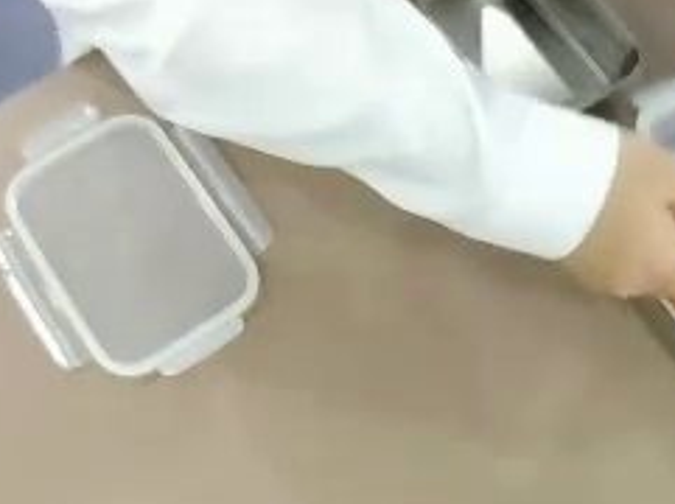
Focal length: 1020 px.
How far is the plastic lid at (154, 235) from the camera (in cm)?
72.7
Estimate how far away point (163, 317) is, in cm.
68.4
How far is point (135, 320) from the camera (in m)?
0.68
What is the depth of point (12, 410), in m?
0.65
